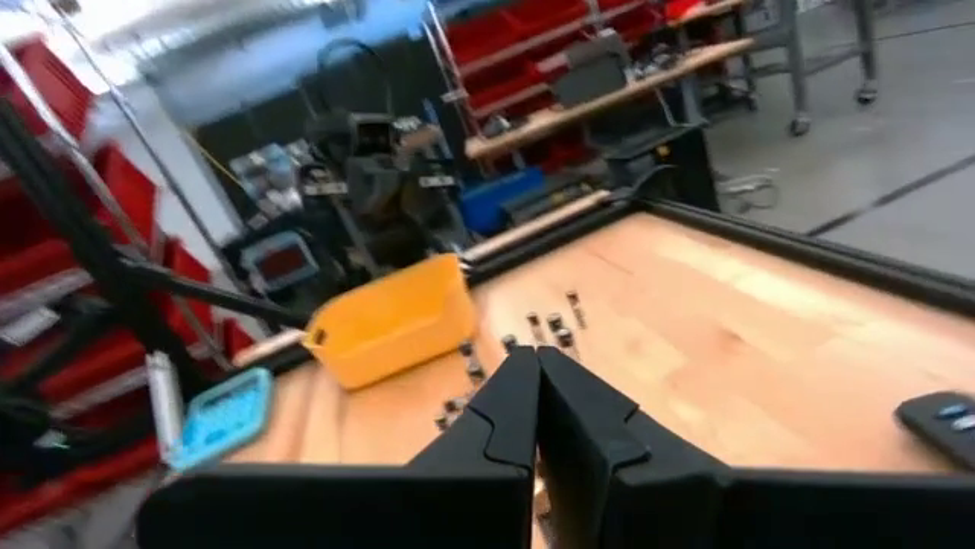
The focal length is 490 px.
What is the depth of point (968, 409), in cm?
25.7
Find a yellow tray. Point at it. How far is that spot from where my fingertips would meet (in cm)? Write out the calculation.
Where the fingertips would meet: at (538, 361), depth ~ 10.9 cm
Yellow tray: at (421, 328), depth ~ 55.0 cm
Ahead = object depth - fingertip depth = 55.0 - 10.9 = 44.1 cm
Right of the fingertips ~ -8.8 cm
Down from the fingertips ~ 3.8 cm
Distance = sqrt(ahead**2 + right**2 + down**2) = sqrt(44.1**2 + (-8.8)**2 + 3.8**2) = 45.1 cm
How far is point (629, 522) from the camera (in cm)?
5.4
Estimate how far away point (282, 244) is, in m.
2.567
